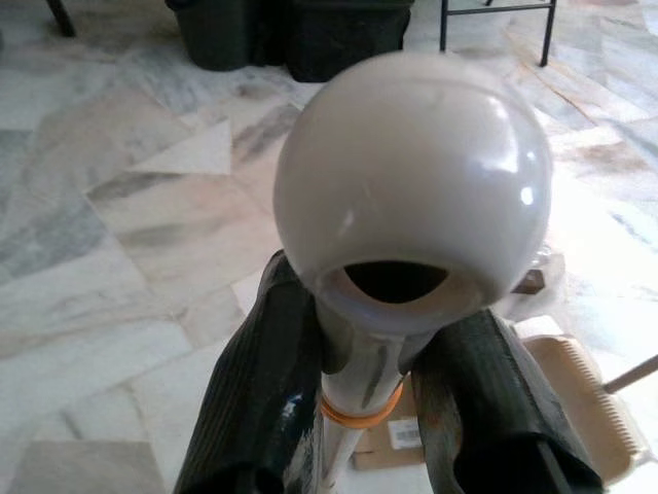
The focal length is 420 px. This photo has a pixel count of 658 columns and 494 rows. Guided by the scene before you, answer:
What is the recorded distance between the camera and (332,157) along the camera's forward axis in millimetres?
60

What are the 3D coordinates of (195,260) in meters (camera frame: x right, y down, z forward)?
(-0.300, 0.032, 0.912)

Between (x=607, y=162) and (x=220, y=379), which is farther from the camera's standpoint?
(x=607, y=162)

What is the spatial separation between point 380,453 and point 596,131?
118.5cm

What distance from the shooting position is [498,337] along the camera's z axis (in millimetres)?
67

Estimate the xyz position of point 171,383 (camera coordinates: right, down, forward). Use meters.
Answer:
(-0.305, 0.258, 0.783)

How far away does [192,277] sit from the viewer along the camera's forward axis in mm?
891

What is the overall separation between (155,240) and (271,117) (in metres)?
0.492

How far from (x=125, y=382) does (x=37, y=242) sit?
386 mm

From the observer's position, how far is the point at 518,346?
6.7 centimetres

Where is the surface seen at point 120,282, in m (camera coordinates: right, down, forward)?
(-0.446, 0.076, 0.874)

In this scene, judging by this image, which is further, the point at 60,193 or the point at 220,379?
the point at 60,193

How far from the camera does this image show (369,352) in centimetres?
7.1

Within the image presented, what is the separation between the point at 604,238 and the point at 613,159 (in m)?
0.329

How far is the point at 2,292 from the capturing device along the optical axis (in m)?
0.846

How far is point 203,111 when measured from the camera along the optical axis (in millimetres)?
1175

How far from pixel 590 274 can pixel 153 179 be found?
42.66 inches

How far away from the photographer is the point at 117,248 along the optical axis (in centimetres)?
91.2

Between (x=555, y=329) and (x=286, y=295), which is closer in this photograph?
(x=286, y=295)

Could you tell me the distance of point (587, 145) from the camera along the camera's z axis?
1.260m

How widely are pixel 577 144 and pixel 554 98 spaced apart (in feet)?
0.714

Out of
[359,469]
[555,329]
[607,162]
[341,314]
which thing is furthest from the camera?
[607,162]

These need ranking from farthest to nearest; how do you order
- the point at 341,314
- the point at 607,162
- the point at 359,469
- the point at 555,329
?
the point at 607,162 → the point at 555,329 → the point at 359,469 → the point at 341,314
